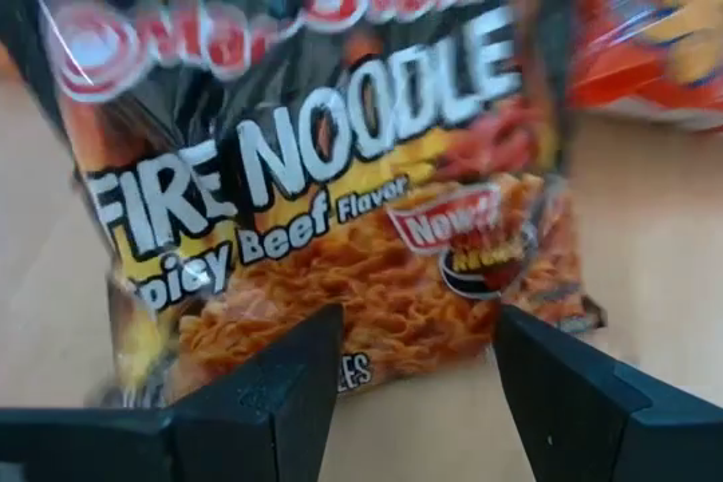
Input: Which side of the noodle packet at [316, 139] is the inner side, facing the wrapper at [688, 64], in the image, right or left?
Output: right
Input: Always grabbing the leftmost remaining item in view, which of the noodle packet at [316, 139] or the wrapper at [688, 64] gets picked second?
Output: the wrapper
